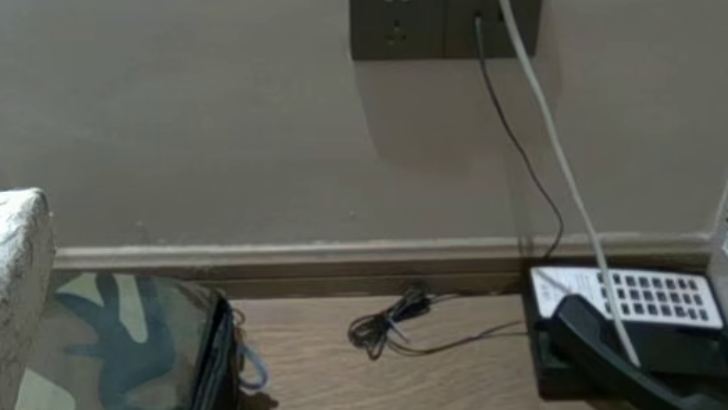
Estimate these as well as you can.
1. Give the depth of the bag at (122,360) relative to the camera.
It's roughly 0.779m from the lens.
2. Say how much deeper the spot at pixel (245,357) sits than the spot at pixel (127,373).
Just about 0.238m.
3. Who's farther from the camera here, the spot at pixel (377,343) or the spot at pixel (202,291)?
The more distant is the spot at pixel (377,343).
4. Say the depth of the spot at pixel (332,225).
Close to 1.024m.
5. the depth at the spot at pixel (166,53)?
The depth is 0.872m.
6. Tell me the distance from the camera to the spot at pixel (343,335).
Roughly 1.035m from the viewpoint.
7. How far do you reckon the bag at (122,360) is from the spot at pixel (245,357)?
Somewhere around 0.246m.
